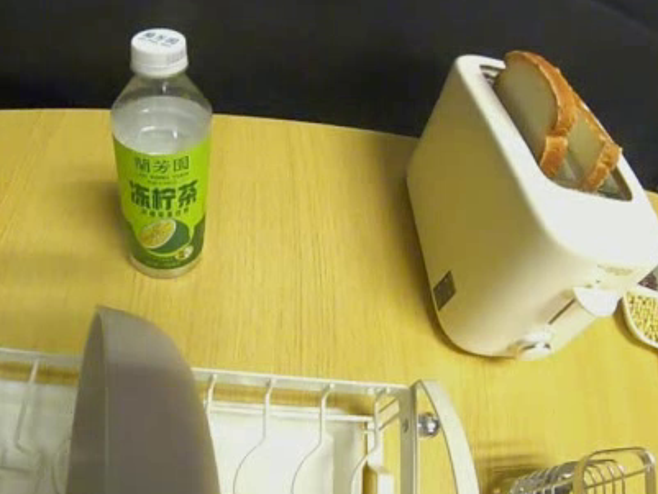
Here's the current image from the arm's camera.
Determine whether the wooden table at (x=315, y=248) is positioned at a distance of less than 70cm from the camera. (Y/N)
Y
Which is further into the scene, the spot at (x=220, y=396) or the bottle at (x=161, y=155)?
My answer is the spot at (x=220, y=396).
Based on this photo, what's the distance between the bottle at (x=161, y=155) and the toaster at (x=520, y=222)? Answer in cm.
21.6cm
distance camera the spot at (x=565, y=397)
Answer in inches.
Depth: 16.3in.
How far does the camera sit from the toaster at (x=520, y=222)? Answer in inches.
Its depth is about 12.5in.
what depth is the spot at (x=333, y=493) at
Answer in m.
The camera is 0.316m from the spot at (x=333, y=493).
